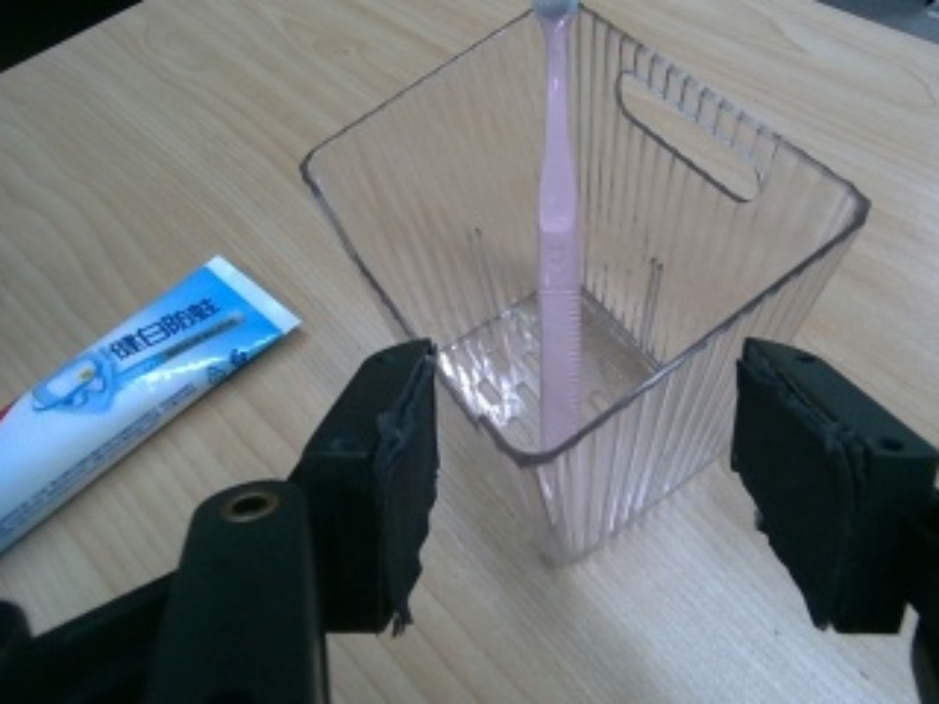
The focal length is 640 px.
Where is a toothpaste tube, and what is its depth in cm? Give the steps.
Location: (39, 450)
Edges: (41, 383), (107, 469)
Span in pixels = √((107 - 41)² + (469 - 383)²) = 108 px
Physical span ≈ 4.0 cm
Distance from the camera = focal length × physical span / span in pixels = 640 × 4.0 / 108 = 23.7 cm
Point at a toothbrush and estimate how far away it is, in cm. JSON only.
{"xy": [558, 180], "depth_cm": 18.0}
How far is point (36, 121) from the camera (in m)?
0.370
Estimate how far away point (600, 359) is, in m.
0.248
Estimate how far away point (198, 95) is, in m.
0.369
